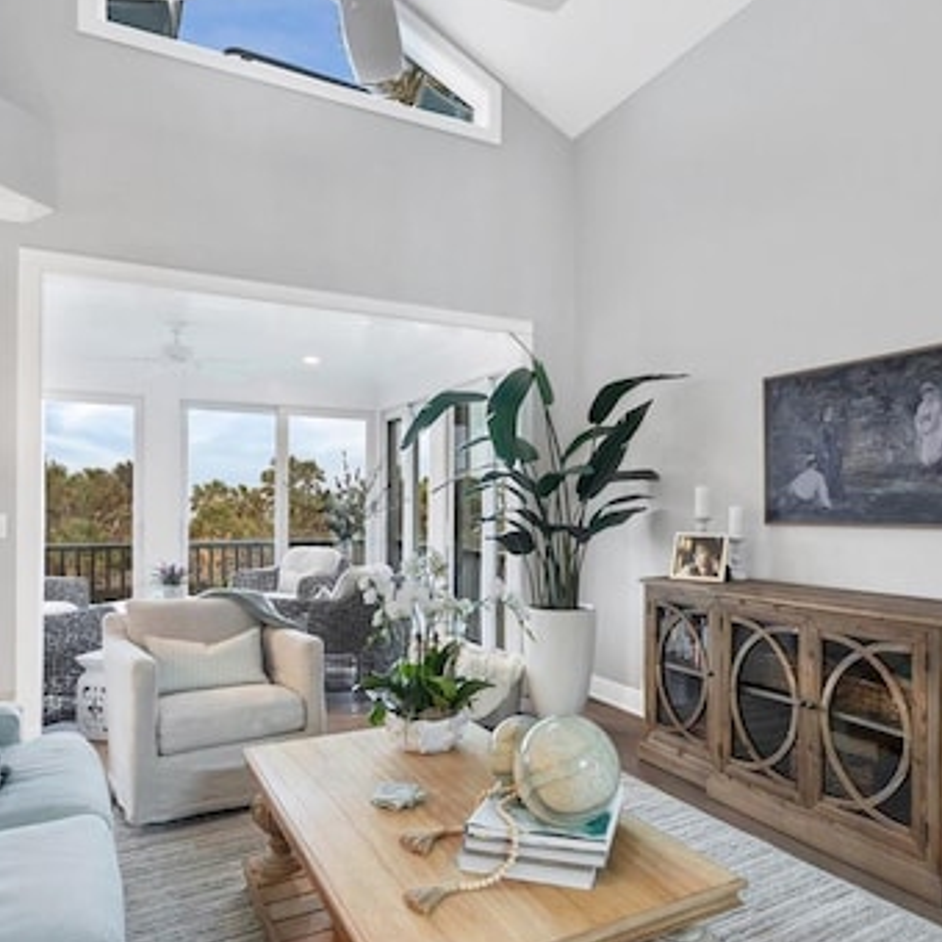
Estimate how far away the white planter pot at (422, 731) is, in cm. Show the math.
Edges: (385, 727), (468, 724)
Physical size ≈ 26.3 cm
Size in pixels = sqrt((468 - 385)^2 + (727 - 724)^2) = 83 px
Focal length ≈ 760 px
Distance from the camera = focal length * physical size / size in pixels = 760 * 26.3 / 83 = 240.8 cm
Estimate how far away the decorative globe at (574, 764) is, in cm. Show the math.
Edges: (567, 715), (567, 826)
Physical size ≈ 24.7 cm
Size in pixels = 826 - 715 = 111 px
Distance from the camera = focal length * physical size / size in pixels = 760 * 24.7 / 111 = 169.1 cm
